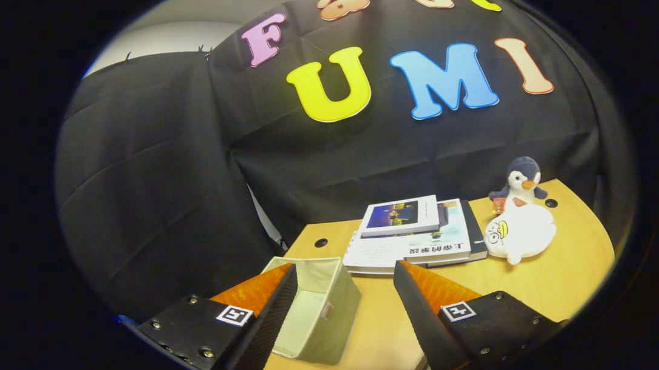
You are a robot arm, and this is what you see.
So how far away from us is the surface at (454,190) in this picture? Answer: 26.7 inches
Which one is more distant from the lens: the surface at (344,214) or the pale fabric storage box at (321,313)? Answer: the surface at (344,214)
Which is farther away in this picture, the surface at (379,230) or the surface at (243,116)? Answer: the surface at (243,116)
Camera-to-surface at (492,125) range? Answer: 20.0 inches
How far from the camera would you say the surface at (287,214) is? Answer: 41.4 inches
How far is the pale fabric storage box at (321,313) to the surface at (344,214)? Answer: 26.5 inches
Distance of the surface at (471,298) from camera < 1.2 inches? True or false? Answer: false
